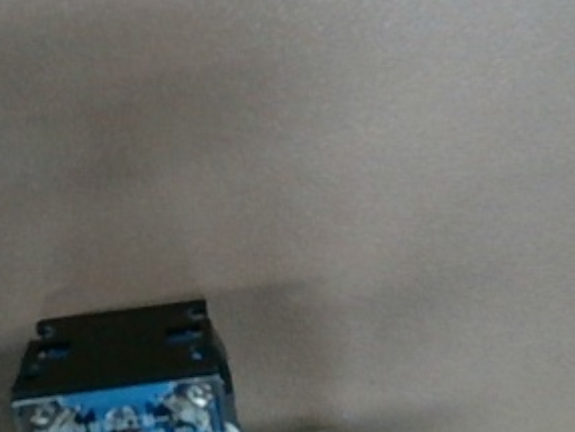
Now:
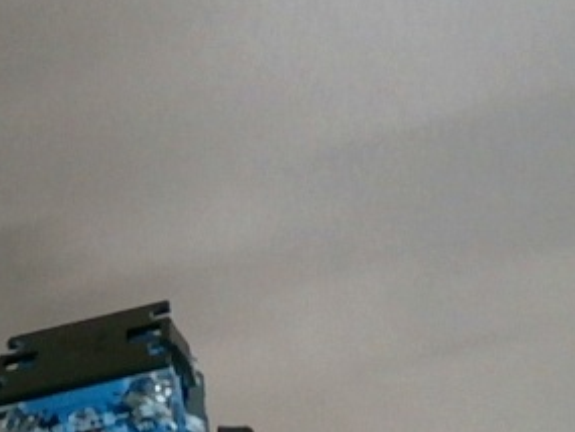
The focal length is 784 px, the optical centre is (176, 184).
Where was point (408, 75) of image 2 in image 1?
[324, 129]
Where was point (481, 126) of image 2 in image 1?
[446, 205]
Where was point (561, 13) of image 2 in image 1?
[564, 25]
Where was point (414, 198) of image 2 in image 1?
[348, 318]
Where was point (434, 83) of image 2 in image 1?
[367, 141]
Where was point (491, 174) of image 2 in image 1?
[467, 278]
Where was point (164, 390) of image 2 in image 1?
moved
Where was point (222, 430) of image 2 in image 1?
on the gripper
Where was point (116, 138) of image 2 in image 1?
out of view
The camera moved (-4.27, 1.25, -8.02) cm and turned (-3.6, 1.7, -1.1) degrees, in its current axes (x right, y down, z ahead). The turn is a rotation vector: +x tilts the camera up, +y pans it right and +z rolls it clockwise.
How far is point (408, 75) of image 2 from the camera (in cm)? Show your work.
In image 1: (324, 129)
Lens distortion: small
Corrected for the turn = (324, 129) rotated by (3.6, -1.7, 1.1) degrees = (302, 82)
Disparity in x = 302 - 408 = -106 px
Pixels from centre = 302 - 176 = 126 px
Depth = (focal length * move right - pixels from centre * move ahead) / disparity = (784 * (-4.27) - 126 * (-8.02)) / (-106) = (-3347.68 - (-1010.52)) / (-106) = -2337.16 / (-106) = 22.0 cm
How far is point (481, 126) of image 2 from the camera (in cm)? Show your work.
In image 1: (446, 205)
Lens distortion: small
Corrected for the turn = (446, 205) rotated by (3.6, -1.7, 1.1) degrees = (420, 161)
Disparity in x = 420 - 481 = -61 px
Pixels from centre = 420 - 176 = 244 px
Depth = (focal length * move right - pixels from centre * move ahead) / disparity = (784 * (-4.27) - 244 * (-8.02)) / (-61) = (-3347.68 - (-1956.88)) / (-61) = -1390.8 / (-61) = 22.8 cm
